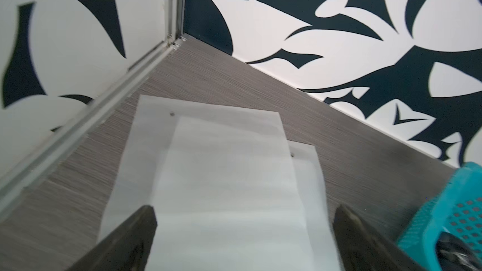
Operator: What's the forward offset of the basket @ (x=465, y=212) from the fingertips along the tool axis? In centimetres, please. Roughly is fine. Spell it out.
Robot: Fourteen centimetres.
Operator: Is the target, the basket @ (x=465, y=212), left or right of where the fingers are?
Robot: Right.
